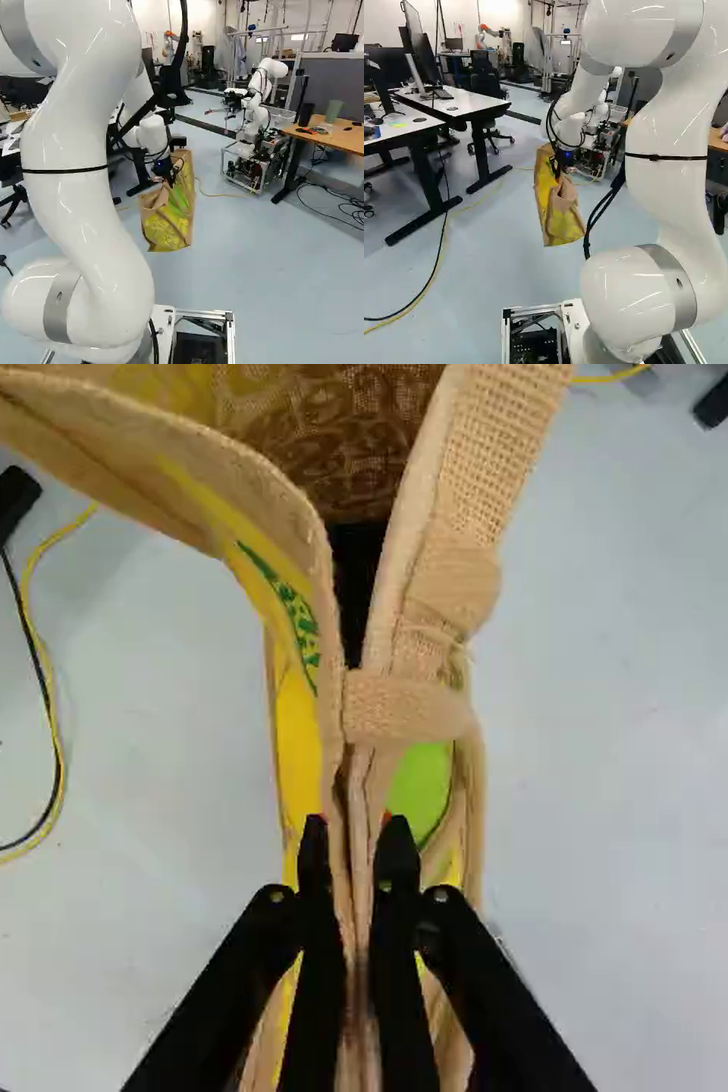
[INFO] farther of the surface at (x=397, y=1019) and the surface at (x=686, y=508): the surface at (x=686, y=508)
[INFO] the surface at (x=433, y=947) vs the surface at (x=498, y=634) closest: the surface at (x=433, y=947)
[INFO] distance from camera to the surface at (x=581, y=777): 0.870 metres
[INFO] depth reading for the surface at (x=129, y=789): 0.874 metres
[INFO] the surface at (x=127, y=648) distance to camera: 0.849 metres
